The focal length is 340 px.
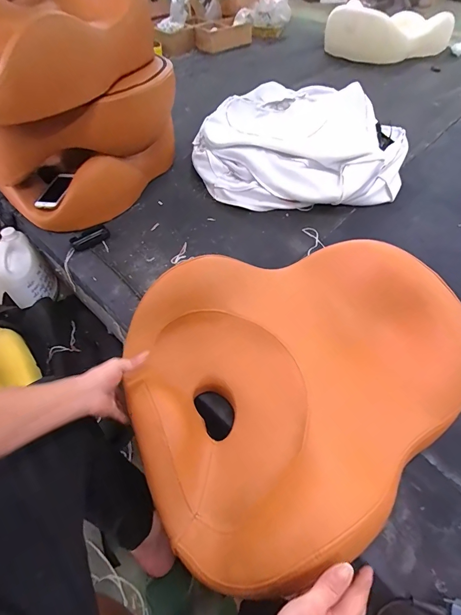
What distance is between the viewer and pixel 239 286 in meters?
0.69

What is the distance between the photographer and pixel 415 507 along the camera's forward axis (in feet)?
1.90

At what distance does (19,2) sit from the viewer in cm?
128.8

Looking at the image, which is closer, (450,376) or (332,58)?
(450,376)

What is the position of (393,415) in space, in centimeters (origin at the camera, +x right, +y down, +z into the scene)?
(24.3, 16.1, 51.3)

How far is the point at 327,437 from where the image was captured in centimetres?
51.8

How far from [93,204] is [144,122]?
297 millimetres

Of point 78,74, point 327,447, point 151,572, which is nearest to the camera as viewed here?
point 327,447

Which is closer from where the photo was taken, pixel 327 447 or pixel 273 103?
pixel 327 447

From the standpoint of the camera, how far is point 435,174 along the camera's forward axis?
116.0 centimetres

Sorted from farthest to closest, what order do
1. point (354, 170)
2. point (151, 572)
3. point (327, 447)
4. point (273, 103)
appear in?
point (273, 103) > point (354, 170) > point (151, 572) > point (327, 447)

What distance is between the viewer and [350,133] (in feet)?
3.79

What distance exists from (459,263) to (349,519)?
767 mm

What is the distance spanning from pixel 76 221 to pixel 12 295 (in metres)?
0.36

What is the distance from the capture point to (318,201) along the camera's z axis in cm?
100.7

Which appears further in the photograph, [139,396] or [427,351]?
[139,396]

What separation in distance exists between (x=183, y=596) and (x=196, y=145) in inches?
52.52

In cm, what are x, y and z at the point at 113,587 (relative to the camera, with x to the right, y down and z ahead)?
(-26.1, 62.4, 76.4)

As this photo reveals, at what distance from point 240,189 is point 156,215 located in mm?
274

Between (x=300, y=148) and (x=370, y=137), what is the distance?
24.0cm

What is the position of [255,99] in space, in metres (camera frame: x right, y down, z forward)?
(0.088, -0.744, 1.230)

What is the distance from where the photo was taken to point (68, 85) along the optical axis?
86.9cm

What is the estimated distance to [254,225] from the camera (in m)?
1.01
